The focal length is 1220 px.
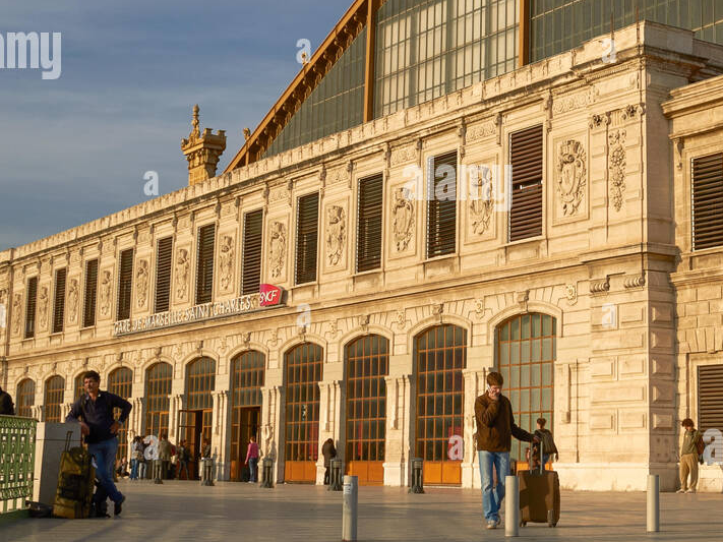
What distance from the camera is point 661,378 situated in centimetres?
2899

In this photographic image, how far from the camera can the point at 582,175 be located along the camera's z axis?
31.4 m

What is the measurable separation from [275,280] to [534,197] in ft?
45.1

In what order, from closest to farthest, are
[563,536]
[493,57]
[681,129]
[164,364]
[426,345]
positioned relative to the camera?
[563,536] → [681,129] → [426,345] → [493,57] → [164,364]

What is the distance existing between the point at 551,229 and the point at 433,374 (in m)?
6.30

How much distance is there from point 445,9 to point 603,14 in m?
8.39

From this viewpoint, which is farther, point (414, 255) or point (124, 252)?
point (124, 252)

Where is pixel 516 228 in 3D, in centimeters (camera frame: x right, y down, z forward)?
(430, -119, 3368)

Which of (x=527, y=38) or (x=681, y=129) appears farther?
(x=527, y=38)

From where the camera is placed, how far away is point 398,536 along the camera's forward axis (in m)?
14.9

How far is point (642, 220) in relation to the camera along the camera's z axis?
29.4 m

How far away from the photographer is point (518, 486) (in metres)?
14.4

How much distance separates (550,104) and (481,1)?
1297 centimetres

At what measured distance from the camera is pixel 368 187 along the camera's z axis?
39945 millimetres

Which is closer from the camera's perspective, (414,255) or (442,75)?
(414,255)

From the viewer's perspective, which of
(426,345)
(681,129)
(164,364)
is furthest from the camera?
(164,364)

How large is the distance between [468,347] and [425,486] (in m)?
4.26

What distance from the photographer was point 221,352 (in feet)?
154

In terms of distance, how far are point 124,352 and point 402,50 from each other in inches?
708

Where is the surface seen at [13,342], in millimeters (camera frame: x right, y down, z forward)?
(-18091, 3687, 65438)

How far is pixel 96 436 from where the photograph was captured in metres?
18.6

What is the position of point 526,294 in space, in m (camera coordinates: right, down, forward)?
(4.42, 0.63, 32.54)

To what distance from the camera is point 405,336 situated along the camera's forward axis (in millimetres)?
36999
